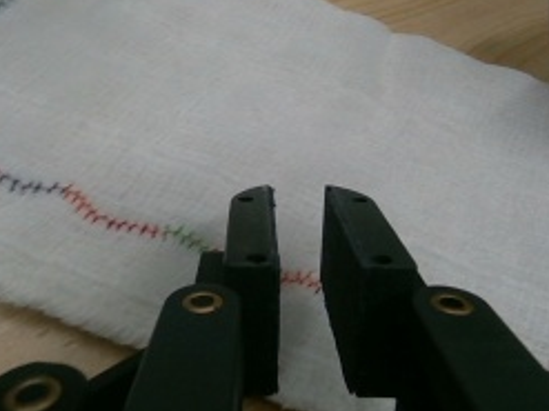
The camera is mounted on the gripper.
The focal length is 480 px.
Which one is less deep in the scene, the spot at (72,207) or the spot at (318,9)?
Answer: The spot at (72,207).
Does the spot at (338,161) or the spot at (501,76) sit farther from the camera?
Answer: The spot at (501,76).
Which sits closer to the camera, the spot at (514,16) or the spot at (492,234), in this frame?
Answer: The spot at (492,234).
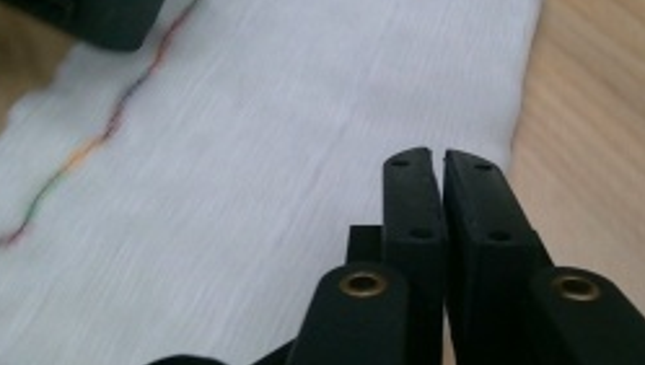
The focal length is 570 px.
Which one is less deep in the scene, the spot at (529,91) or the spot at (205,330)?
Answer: The spot at (205,330).
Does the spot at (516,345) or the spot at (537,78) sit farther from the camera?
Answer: The spot at (537,78).
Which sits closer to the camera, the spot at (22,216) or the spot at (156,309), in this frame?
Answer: The spot at (156,309).
